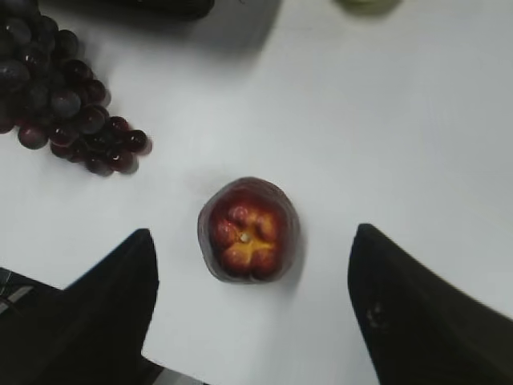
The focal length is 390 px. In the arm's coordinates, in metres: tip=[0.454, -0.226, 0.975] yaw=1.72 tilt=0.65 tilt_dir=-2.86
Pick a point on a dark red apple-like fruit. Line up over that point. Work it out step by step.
Dark red apple-like fruit: at (248, 229)
Going straight down, the gripper lands at: (270, 262)
Error right in the image ≈ -0.011 m
Error up in the image ≈ 0.018 m
Image right, in the arm's axes = (cos(yaw), sin(yaw)) = (cos(1.72), sin(1.72)) = (-0.149, 0.989)
Image up, in the arm's axes = (-sin(yaw), cos(yaw)) = (-0.989, -0.149)
Move = error right × image right + error up × image up = -0.011 × (-0.149, 0.989) + 0.018 × (-0.989, -0.149) = (-0.016, -0.014) m
Goal = tip + move = (0.454, -0.226) + (-0.016, -0.014) = (0.438, -0.240) m
Distance to move = √((-0.016)² + (-0.014)²) = 0.021 m
Already lined up (within 0.02 m)? 0.021 ≥ 0.02, so no
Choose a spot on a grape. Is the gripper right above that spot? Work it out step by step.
Grape: at (60, 99)
Going straight down, the gripper lands at: (270, 262)
Error right in the image ≈ -0.127 m
Error up in the image ≈ 0.101 m
Image right, in the arm's axes = (cos(yaw), sin(yaw)) = (cos(1.72), sin(1.72)) = (-0.149, 0.989)
Image up, in the arm's axes = (-sin(yaw), cos(yaw)) = (-0.989, -0.149)
Move = error right × image right + error up × image up = -0.127 × (-0.149, 0.989) + 0.101 × (-0.989, -0.149) = (-0.081, -0.141) m
Goal = tip + move = (0.454, -0.226) + (-0.081, -0.141) = (0.373, -0.367) m
Distance to move = √((-0.081)² + (-0.141)²) = 0.163 m
Lined up (within 0.02 m)? 0.163 ≥ 0.02, so no
